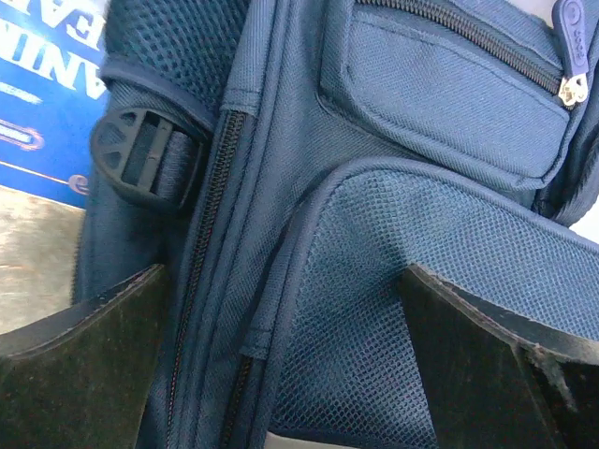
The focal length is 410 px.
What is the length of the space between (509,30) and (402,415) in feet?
0.49

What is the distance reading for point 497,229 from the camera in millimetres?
146

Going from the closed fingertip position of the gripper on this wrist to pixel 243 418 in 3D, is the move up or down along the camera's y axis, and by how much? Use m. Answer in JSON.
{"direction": "down", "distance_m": 0.040}

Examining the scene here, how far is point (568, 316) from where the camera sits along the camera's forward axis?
0.524ft

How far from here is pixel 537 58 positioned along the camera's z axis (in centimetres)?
16.7

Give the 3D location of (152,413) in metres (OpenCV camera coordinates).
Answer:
(-0.049, 0.062, 0.131)

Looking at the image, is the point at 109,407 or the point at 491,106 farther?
the point at 491,106

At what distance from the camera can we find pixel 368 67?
13.5 centimetres

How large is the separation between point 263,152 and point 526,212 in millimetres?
99

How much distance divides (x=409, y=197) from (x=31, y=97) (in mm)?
139

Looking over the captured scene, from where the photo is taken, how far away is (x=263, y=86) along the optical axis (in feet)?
0.41

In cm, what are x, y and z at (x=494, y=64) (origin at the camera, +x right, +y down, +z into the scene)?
(7.5, -6.2, 15.7)

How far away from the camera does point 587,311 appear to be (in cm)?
16.3

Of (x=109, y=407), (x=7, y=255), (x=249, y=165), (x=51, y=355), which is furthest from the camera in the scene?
(x=7, y=255)

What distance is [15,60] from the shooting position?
140mm

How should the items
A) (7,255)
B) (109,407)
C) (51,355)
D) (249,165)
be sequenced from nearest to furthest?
1. (51,355)
2. (109,407)
3. (249,165)
4. (7,255)

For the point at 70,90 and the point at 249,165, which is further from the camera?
the point at 70,90

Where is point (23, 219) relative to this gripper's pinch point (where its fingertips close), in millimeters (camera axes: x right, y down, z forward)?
(-99, -19, 0)

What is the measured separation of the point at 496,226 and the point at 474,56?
0.212 ft

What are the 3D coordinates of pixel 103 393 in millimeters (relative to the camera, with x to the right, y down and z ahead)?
(-46, 40, 94)

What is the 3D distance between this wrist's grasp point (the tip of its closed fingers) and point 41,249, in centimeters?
9.5

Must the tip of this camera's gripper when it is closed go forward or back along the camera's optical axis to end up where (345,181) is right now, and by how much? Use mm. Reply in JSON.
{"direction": "back", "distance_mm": 23}

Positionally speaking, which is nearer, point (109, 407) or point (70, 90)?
point (109, 407)

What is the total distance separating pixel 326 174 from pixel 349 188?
0.034 feet

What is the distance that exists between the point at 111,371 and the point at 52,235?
83 millimetres

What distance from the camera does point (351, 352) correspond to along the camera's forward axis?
0.13m

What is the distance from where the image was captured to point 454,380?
0.10 meters
